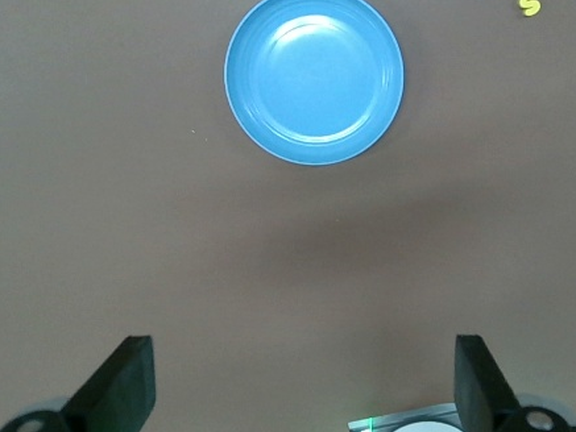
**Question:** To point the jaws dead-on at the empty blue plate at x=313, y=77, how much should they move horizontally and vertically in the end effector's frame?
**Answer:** It's 2.0 cm to the left and 11.2 cm up in the gripper's frame.

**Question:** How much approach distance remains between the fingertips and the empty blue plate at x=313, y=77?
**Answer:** It's 42.7 cm.

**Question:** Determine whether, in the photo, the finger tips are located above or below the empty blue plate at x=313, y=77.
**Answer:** The finger tips appear below the empty blue plate at x=313, y=77 in the photo.

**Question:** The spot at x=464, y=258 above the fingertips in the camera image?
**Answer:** Yes.

